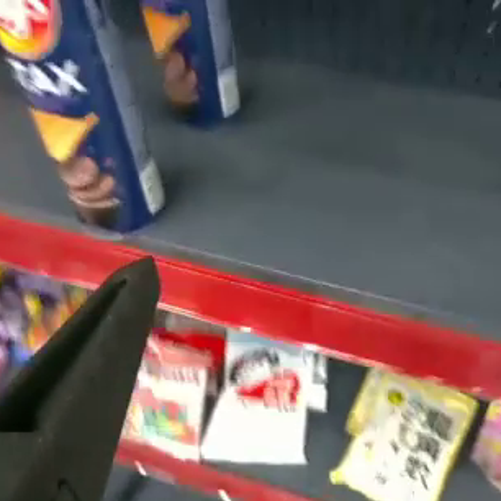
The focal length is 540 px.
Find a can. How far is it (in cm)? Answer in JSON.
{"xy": [54, 33], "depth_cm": 26.1}
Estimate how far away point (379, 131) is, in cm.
48.8
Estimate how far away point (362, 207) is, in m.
0.417
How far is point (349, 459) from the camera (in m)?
0.699
